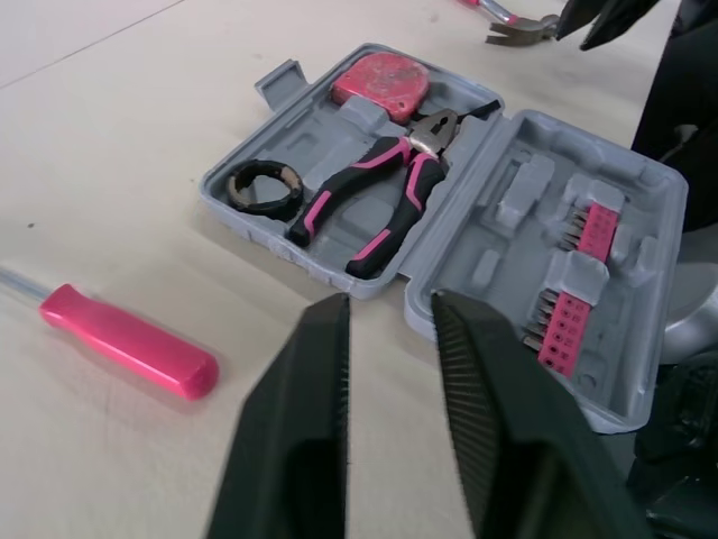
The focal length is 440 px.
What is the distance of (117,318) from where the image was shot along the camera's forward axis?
0.200 metres

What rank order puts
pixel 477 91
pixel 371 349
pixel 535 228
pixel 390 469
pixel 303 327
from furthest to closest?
pixel 477 91 → pixel 535 228 → pixel 371 349 → pixel 390 469 → pixel 303 327

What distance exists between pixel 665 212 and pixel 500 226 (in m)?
0.110

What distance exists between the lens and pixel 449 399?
8.5 cm

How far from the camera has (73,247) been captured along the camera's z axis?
0.242 metres

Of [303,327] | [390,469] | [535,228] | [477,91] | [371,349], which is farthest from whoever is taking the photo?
[477,91]

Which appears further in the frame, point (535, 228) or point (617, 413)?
point (535, 228)

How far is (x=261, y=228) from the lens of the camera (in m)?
0.239

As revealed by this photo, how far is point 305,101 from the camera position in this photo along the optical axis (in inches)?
11.69

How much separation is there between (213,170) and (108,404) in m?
0.134

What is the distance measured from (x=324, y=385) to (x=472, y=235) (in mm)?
202

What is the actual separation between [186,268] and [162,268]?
1.3cm

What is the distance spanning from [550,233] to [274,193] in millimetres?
166

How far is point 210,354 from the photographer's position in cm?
19.7

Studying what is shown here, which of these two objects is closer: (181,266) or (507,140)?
(181,266)

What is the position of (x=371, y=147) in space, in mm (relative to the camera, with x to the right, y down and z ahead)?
(12, -79, 282)

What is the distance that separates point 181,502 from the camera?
177 mm

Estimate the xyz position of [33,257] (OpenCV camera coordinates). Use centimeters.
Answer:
(-17.2, -0.8, 23.6)

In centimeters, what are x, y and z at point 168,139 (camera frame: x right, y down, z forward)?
(-12.3, -8.8, 29.4)

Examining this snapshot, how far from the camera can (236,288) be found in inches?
9.19

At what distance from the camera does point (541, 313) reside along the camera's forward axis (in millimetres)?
226

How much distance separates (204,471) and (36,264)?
0.480 ft

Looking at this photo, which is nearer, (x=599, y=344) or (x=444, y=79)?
(x=599, y=344)
